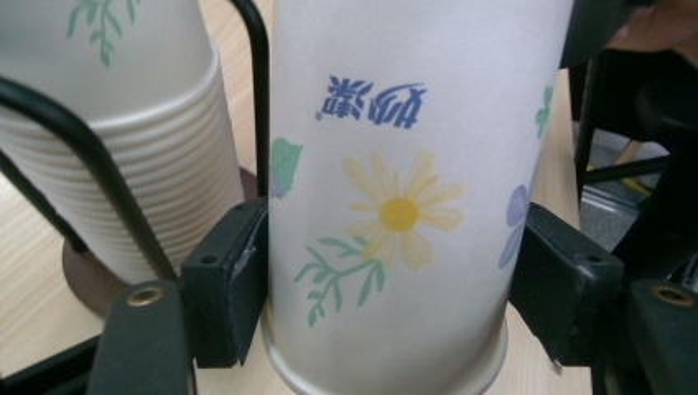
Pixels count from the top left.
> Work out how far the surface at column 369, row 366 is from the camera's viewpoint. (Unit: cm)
6.3 cm.
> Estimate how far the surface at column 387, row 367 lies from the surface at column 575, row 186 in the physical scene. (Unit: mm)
289 mm.
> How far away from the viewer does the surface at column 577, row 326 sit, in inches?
2.4 in.
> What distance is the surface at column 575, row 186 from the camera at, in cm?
28.8 cm.
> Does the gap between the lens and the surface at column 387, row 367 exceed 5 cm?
Yes.
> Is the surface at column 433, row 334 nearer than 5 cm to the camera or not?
No.
